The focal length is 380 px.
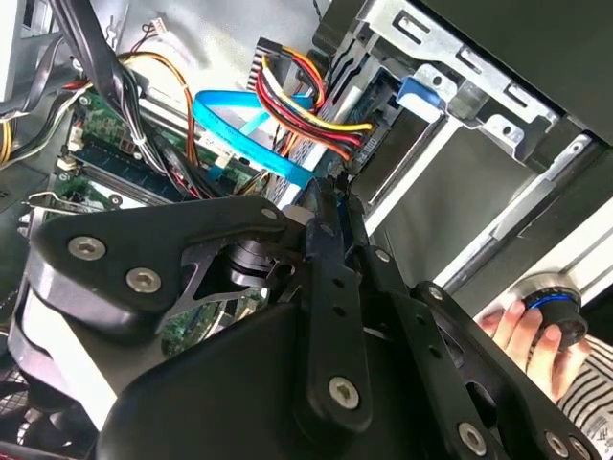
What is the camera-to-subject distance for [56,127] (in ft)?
0.957

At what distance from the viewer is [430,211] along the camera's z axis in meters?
0.249

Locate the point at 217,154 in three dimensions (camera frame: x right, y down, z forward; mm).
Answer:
(-60, -51, 263)

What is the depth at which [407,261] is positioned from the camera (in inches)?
9.89

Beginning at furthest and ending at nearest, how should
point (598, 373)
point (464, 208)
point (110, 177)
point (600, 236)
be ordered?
point (598, 373)
point (600, 236)
point (110, 177)
point (464, 208)

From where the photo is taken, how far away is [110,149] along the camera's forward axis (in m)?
0.299

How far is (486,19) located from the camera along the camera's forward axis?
116mm

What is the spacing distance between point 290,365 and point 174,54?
276 mm

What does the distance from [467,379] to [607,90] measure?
0.355 ft

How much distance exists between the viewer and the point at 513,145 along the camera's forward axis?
15.2 cm

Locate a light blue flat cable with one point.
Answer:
(244,129)

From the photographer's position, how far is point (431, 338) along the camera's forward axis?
3.44 inches

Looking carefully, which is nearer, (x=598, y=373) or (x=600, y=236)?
(x=600, y=236)

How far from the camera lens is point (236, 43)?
277 mm

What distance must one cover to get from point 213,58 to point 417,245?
20.1cm

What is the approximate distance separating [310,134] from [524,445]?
0.121 metres

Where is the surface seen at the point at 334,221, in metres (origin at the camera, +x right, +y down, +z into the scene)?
(0.010, -0.002, 0.127)
